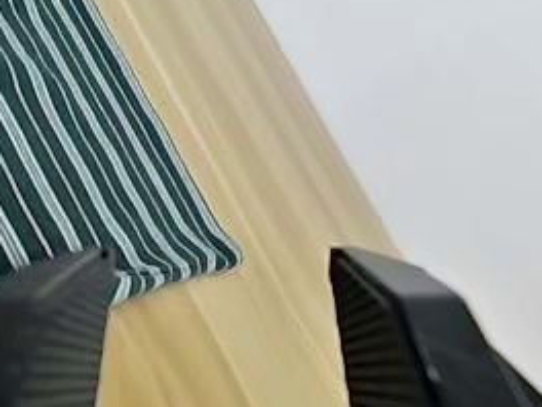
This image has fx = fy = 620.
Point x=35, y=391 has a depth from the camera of 0.066 m.
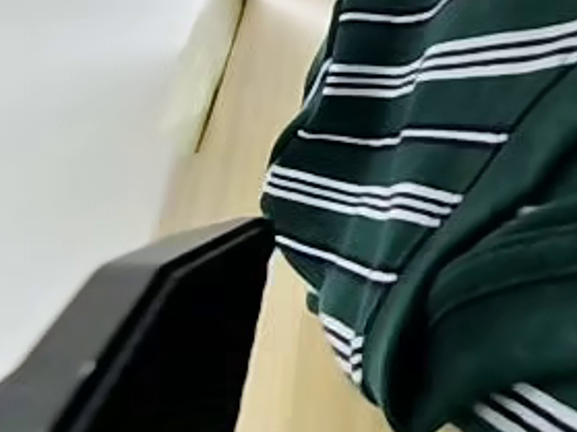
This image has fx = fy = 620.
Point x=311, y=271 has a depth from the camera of 0.198 m.
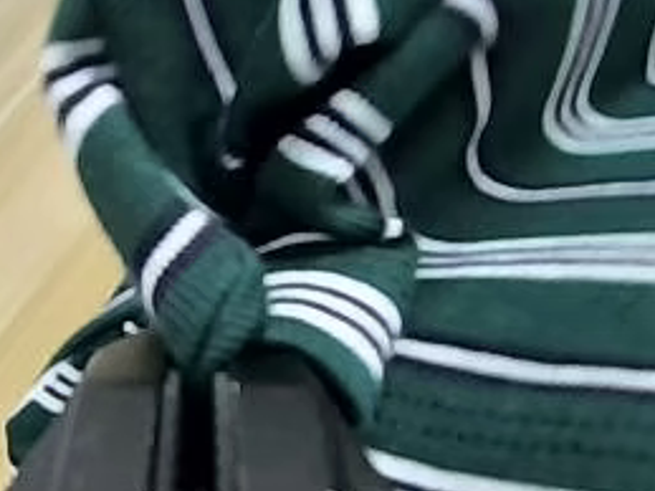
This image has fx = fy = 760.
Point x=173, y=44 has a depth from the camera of 0.096 m.
